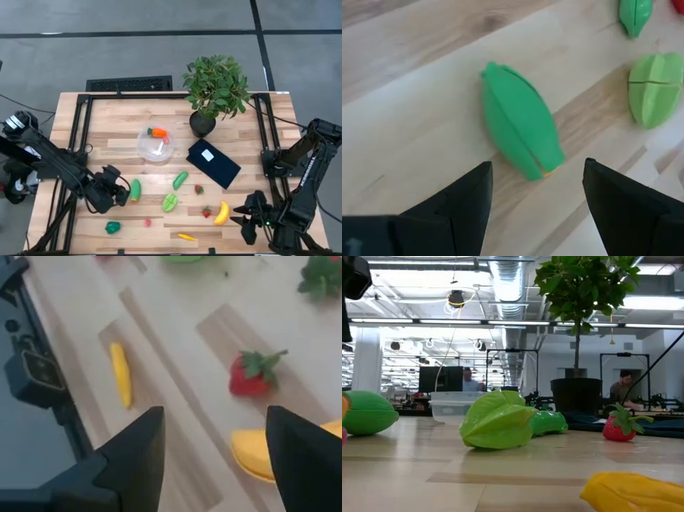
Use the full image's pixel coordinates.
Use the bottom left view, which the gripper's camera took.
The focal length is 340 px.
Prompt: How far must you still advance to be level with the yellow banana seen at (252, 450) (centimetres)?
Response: 10.0 centimetres

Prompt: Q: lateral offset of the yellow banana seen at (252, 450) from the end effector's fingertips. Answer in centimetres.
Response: Right: 3.4 centimetres

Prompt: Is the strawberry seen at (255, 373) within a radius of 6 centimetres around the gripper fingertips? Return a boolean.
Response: False

